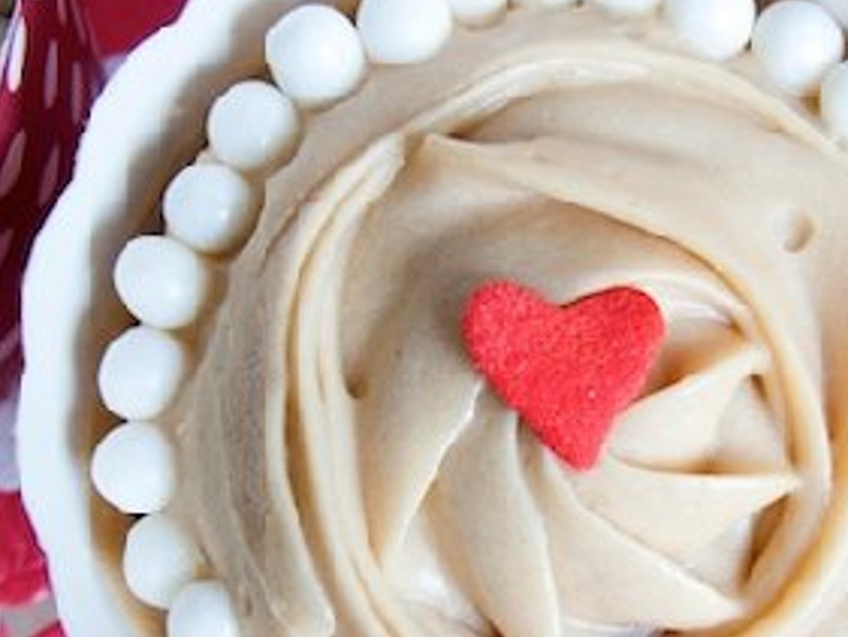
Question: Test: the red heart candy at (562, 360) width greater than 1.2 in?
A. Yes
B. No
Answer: B.

